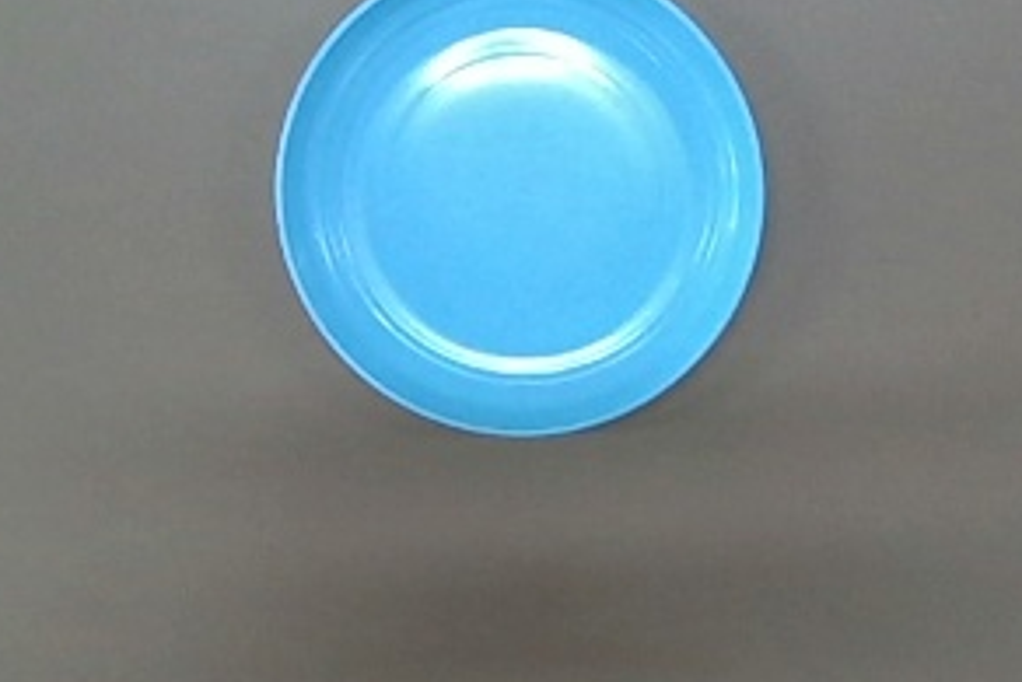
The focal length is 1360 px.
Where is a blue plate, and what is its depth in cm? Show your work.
Location: (519, 176)
Endpoints: (278, 192), (761, 192)
Apparent size = 761 - 278 = 483 px
True size ≈ 19.5 cm
Depth = focal length · true size / apparent size = 1360 · 19.5 / 483 = 54.9 cm
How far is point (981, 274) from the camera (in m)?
0.575
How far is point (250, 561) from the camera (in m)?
0.601
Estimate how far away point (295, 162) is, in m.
0.550
